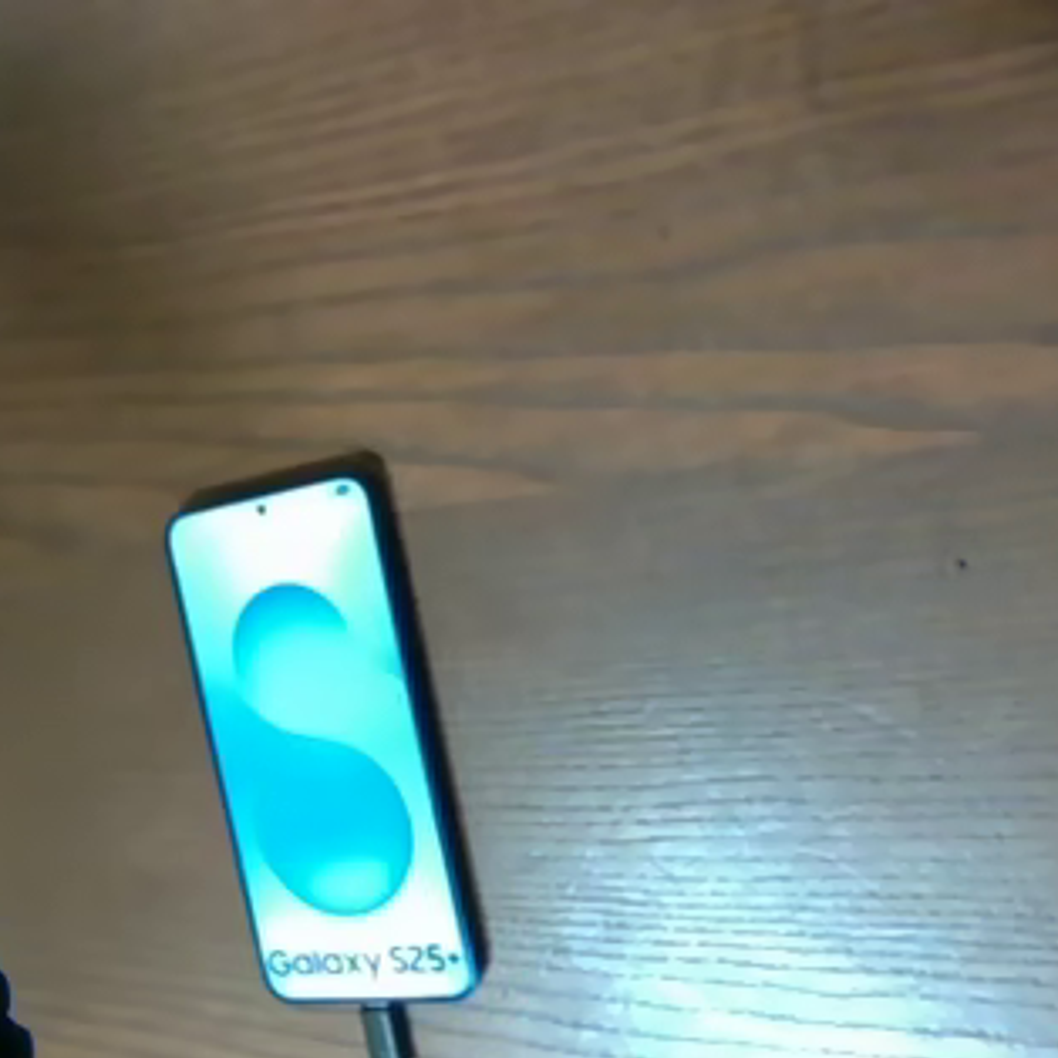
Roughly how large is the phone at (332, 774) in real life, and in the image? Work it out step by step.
Actual size: about 16.0 cm
Edge pixels: (268, 477), (381, 998)
Size in the image = sqrt((381 - 268)^2 + (998 - 477)^2) = 533 px
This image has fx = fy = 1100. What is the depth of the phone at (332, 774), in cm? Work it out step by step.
Distance = focal length * actual size / size in the image = 1100 * 16.0 / 533 = 33.0 cm
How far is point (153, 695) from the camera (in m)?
0.355
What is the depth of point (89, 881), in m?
0.375
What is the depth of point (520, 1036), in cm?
32.5
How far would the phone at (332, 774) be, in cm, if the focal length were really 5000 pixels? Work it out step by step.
Distance = focal length * actual size / size in the image = 5000 * 16.0 / 533 = 150.1 cm
